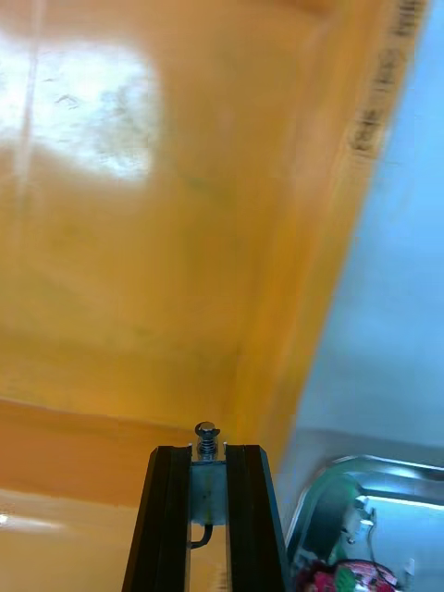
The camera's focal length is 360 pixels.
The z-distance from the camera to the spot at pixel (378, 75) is 14 centimeters.
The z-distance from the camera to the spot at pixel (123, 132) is 20 centimeters.
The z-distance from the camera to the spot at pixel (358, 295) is 24 centimeters.
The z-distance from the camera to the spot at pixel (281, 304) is 20 centimeters.
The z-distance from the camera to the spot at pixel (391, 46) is 14 centimeters.
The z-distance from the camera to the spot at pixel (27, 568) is 28 centimeters.
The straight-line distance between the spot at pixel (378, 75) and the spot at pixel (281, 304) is 11 centimeters.
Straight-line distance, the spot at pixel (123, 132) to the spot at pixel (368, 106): 13 centimeters.
